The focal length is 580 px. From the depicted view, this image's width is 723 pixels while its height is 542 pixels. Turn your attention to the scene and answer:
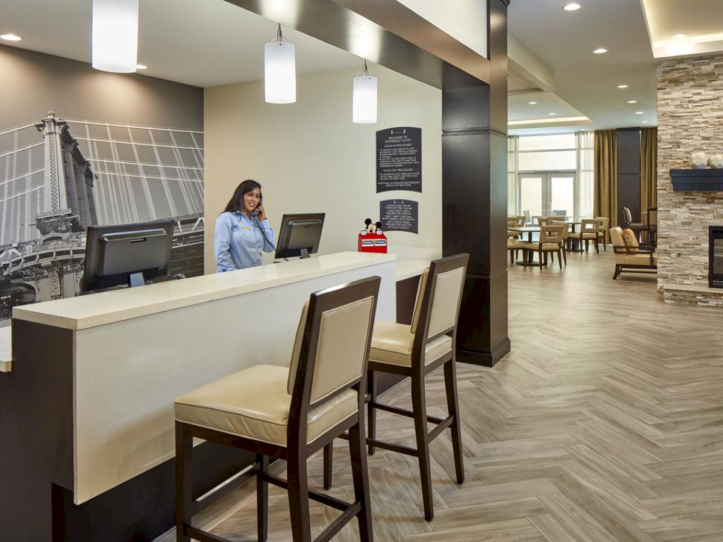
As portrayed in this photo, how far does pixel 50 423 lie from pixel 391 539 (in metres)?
1.33

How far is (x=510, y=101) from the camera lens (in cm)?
1059

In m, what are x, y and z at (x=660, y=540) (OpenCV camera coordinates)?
(1.17, 1.06, 2.29)

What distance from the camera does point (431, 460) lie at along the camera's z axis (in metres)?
3.01

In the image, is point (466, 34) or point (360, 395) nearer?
point (360, 395)

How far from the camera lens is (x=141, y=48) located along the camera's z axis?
521 centimetres

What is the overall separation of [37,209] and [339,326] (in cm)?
483

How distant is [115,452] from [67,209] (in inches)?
174

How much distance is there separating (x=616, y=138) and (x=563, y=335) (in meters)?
11.3

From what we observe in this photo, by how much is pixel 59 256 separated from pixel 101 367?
14.3 ft

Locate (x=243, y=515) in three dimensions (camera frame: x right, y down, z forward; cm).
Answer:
(-50, 104, 249)

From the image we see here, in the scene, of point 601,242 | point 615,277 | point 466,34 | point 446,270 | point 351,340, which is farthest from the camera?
point 601,242

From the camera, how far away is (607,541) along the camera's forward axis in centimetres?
228

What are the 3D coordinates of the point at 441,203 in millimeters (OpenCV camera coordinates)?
(699, -589, 5066)

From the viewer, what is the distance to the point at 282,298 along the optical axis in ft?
9.18

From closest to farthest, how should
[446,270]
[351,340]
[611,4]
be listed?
[351,340]
[446,270]
[611,4]

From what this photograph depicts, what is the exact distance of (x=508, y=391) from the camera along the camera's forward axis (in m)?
4.10

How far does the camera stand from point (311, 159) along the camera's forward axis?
6.13m

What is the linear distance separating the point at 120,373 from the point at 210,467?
0.84m

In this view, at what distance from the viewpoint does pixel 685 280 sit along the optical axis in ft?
24.5

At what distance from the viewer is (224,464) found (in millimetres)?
2711

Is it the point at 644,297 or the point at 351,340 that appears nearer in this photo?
the point at 351,340

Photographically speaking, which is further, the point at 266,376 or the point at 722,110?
the point at 722,110
